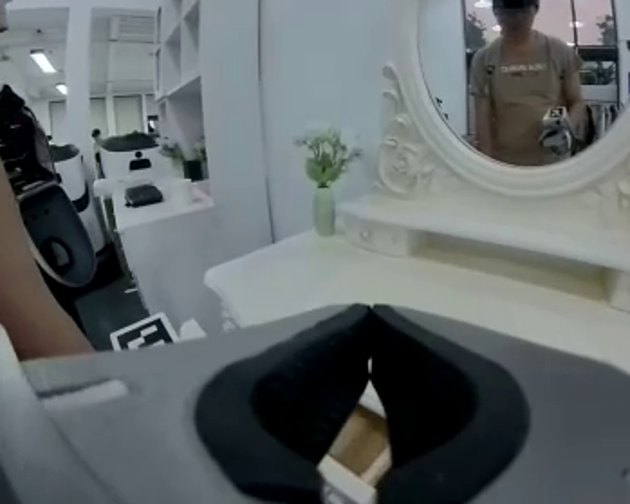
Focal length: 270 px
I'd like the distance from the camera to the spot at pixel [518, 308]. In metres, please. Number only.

0.372

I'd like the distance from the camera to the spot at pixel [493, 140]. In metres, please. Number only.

0.443

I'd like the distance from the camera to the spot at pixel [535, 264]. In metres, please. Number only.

0.442

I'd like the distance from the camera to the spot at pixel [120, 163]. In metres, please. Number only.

1.867

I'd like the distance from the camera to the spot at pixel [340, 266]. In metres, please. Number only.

0.584

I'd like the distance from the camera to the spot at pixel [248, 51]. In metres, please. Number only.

0.924

